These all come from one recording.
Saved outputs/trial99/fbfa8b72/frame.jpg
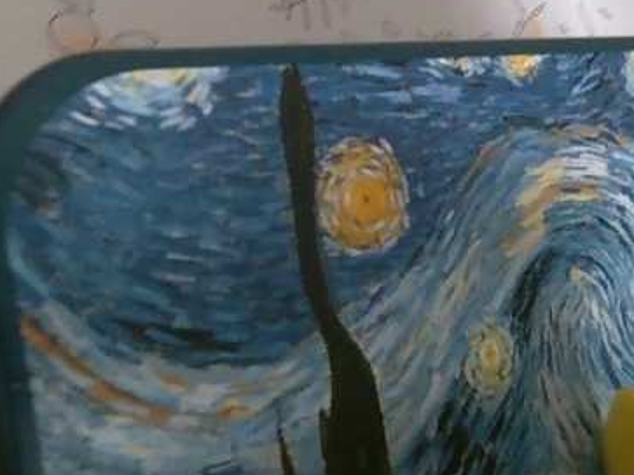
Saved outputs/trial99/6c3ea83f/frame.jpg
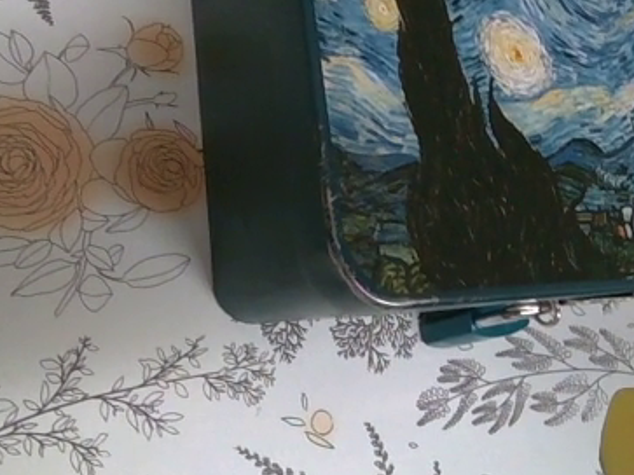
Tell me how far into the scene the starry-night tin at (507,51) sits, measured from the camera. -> 17.4 cm
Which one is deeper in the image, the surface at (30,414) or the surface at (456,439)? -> the surface at (456,439)
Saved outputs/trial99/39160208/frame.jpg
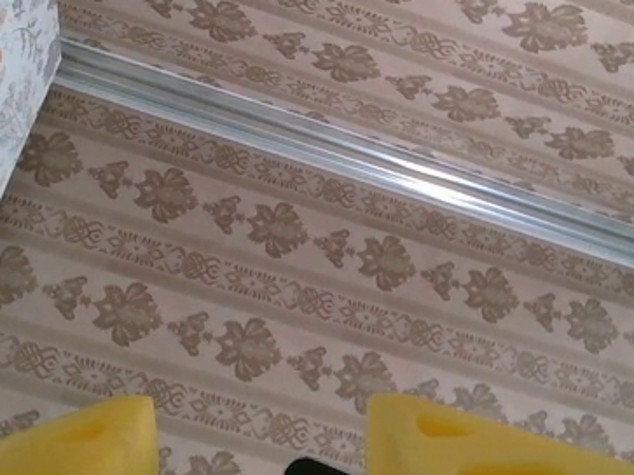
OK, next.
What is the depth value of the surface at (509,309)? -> 85.3 cm
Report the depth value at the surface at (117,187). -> 74.9 cm
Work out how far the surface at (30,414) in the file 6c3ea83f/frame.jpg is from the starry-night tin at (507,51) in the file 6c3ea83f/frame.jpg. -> 15.2 cm
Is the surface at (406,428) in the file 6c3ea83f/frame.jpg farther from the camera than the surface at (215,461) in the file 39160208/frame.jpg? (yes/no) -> no
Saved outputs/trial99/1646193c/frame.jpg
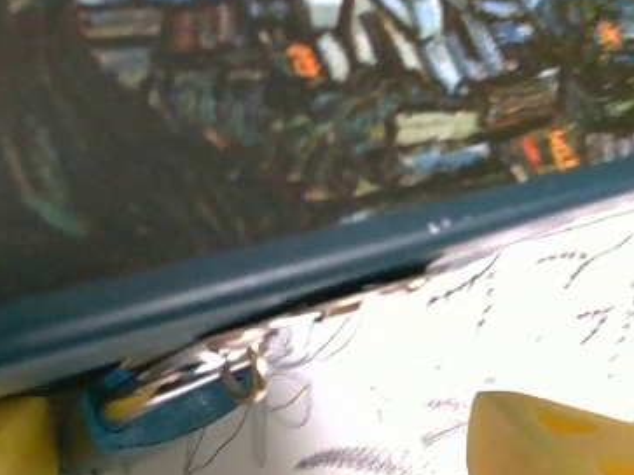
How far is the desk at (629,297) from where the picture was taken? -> 17.1 cm
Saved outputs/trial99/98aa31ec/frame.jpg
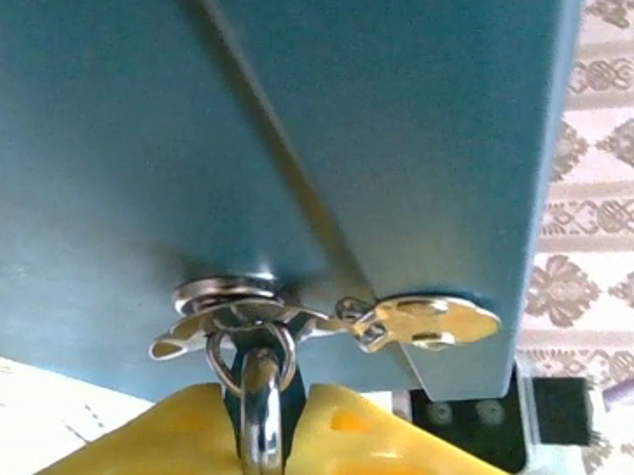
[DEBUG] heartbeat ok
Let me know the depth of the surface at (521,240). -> 7.7 cm
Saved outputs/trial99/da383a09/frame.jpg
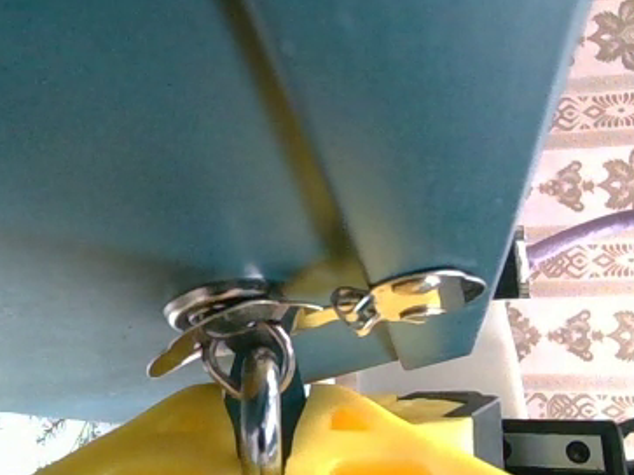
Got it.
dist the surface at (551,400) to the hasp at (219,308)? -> 65.6 cm
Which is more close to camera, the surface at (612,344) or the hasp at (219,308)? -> the hasp at (219,308)
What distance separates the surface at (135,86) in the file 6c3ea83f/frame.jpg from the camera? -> 20.2 cm
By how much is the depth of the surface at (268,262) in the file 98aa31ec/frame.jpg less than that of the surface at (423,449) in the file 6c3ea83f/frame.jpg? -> 14.8 cm
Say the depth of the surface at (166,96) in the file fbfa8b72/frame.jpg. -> 6.1 cm
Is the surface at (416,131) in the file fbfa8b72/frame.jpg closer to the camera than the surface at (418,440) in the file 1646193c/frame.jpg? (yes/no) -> yes
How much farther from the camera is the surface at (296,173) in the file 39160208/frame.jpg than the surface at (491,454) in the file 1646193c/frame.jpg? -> 72.9 cm
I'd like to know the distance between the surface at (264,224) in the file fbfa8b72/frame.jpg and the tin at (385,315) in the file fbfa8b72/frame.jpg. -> 1.9 cm
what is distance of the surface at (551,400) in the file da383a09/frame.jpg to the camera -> 68.3 cm
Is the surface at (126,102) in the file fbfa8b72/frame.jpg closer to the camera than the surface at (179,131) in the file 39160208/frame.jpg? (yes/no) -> yes
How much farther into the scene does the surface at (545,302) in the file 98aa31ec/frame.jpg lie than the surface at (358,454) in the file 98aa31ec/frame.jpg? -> 61.0 cm
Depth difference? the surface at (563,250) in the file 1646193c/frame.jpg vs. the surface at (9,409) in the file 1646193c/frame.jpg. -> 8.3 cm
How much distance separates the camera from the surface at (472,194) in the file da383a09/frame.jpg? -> 7.2 cm
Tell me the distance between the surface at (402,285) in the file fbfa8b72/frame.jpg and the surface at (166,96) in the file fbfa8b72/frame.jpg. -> 3.4 cm
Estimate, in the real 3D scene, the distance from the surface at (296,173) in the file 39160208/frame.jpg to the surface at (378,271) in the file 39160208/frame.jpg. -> 15.1 cm
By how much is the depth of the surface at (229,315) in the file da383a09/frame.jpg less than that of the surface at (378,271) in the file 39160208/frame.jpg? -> 73.0 cm
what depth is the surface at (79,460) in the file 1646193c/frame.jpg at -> 10.1 cm
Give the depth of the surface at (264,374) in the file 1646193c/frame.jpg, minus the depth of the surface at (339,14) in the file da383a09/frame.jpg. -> 7.2 cm
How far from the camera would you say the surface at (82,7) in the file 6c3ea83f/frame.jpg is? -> 19.8 cm
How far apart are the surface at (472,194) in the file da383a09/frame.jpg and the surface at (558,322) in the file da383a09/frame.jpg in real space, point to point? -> 64.8 cm
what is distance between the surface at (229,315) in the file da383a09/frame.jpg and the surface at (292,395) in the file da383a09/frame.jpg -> 1.3 cm
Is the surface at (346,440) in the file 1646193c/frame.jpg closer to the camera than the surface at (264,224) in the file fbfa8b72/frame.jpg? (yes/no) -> no
